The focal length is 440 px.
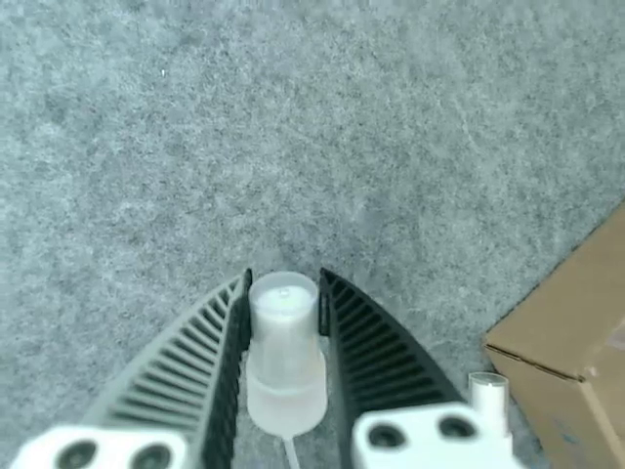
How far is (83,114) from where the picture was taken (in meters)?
0.180

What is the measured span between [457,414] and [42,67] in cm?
19.3

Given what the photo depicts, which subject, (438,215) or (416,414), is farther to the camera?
(438,215)

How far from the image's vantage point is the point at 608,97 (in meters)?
0.272

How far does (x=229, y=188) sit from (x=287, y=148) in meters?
0.033

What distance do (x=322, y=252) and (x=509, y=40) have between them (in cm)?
16.4

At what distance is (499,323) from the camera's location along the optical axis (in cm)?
24.0

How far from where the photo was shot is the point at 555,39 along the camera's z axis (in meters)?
0.260

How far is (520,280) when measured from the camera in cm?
24.2

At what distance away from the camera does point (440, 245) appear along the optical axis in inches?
8.76

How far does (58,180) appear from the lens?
6.98 inches

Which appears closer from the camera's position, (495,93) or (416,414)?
(416,414)

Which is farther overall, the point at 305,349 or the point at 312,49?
the point at 312,49

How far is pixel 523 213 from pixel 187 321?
19.9 centimetres

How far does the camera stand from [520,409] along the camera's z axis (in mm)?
238

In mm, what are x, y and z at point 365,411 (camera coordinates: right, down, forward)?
(10, 33, 85)

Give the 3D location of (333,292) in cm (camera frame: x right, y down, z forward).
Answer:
(0.7, 1.7, 13.1)

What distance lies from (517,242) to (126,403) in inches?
8.45

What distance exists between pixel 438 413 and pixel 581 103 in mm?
255

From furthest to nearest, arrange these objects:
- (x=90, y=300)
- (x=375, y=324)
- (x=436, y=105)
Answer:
1. (x=436, y=105)
2. (x=90, y=300)
3. (x=375, y=324)

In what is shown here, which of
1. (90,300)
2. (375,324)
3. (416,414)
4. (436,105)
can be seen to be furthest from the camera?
(436,105)

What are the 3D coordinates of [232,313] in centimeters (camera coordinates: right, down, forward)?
(-2.1, 2.0, 11.9)

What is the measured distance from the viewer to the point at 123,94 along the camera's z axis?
18.5 cm
